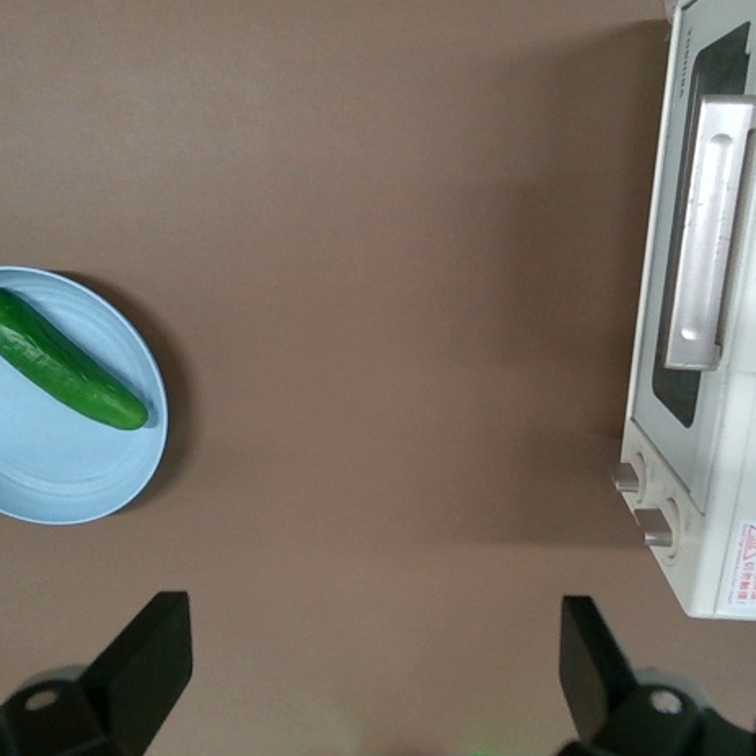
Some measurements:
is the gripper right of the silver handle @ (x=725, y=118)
nope
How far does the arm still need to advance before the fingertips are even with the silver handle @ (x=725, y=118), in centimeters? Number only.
16.4
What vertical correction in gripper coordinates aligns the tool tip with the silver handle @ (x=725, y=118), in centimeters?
up 15.9
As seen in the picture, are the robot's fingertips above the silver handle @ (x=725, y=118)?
nope
